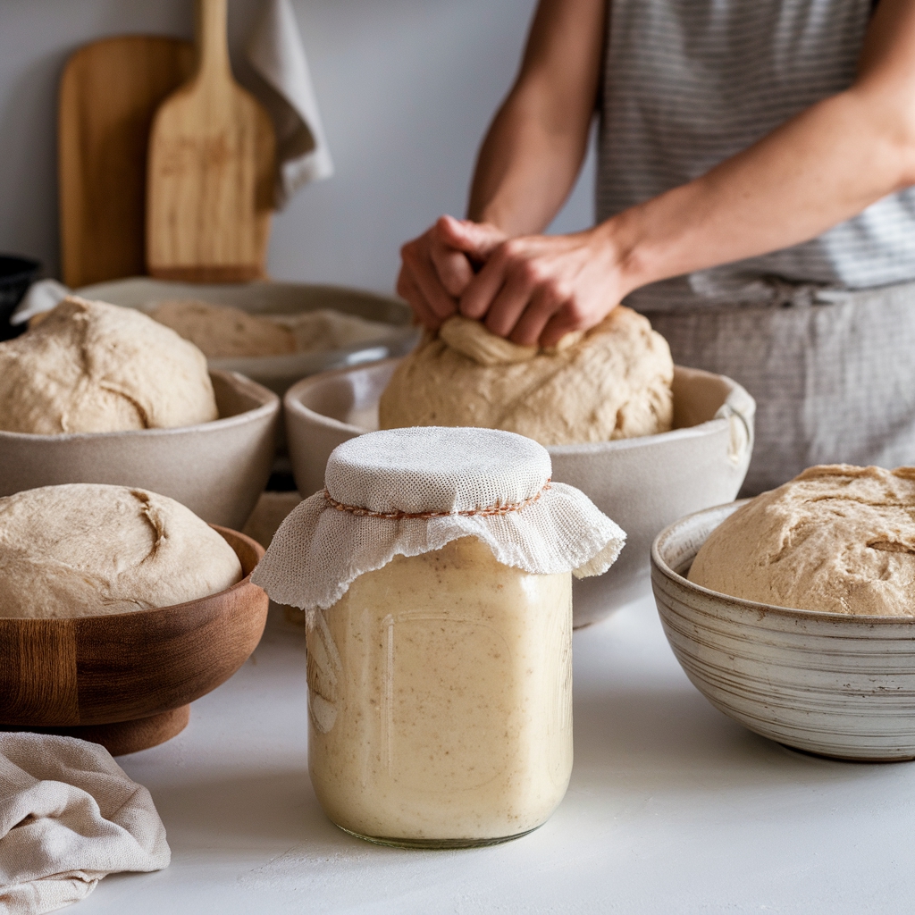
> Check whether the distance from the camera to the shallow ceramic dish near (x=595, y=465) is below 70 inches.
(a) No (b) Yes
b
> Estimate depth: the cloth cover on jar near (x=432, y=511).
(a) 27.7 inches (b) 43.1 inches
a
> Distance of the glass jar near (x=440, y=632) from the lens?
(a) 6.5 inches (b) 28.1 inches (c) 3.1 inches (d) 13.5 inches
b
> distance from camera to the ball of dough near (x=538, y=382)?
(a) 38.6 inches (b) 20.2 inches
a
